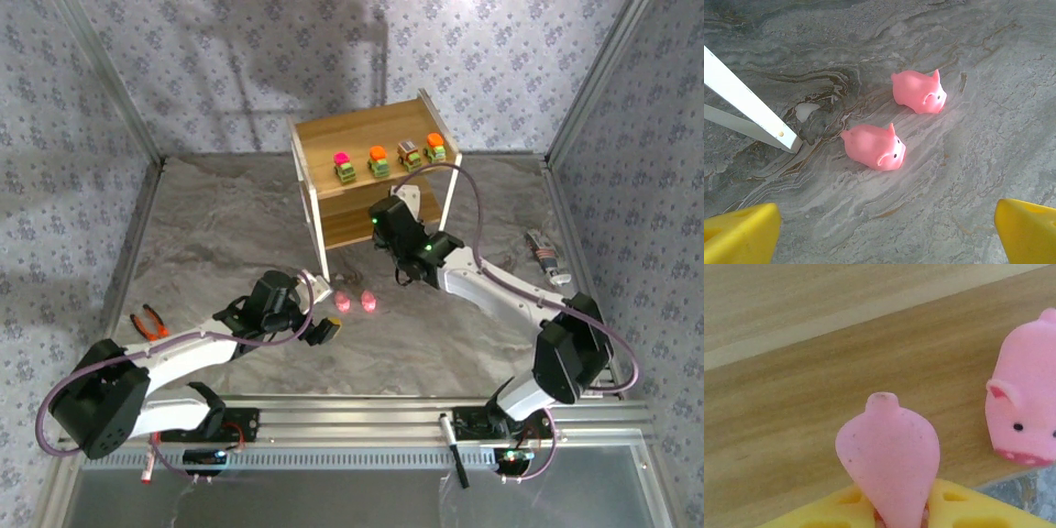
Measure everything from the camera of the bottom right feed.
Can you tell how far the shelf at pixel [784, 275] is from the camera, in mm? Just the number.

178

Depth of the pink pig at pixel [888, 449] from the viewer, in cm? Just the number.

8.9

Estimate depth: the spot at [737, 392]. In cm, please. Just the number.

15.7

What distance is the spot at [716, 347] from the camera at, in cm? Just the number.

16.8

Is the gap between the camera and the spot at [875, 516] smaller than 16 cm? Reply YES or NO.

YES

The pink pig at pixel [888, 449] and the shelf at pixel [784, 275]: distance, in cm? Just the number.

12.5

